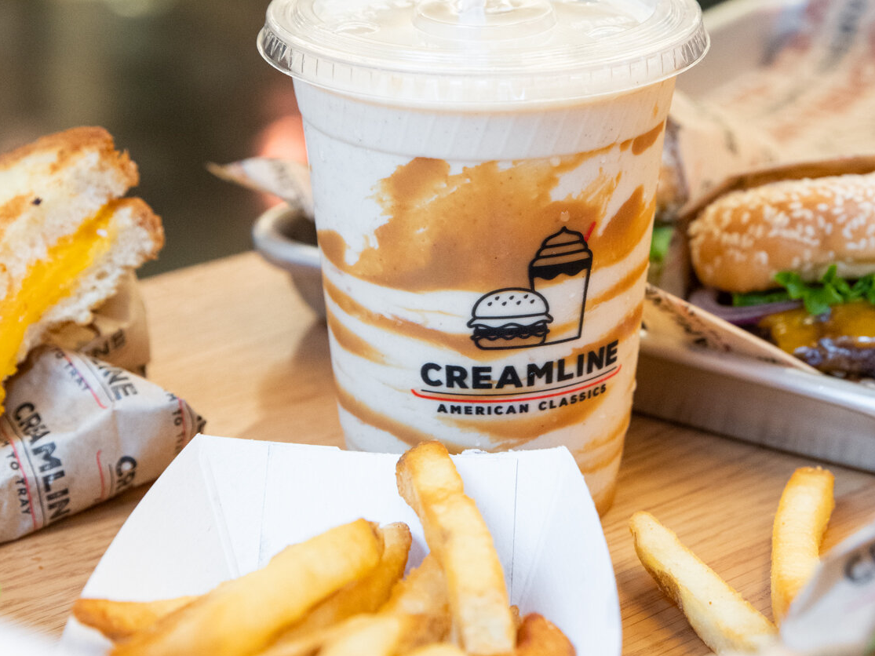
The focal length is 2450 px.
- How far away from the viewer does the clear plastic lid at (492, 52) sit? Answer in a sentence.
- It's about 21.3 inches away.
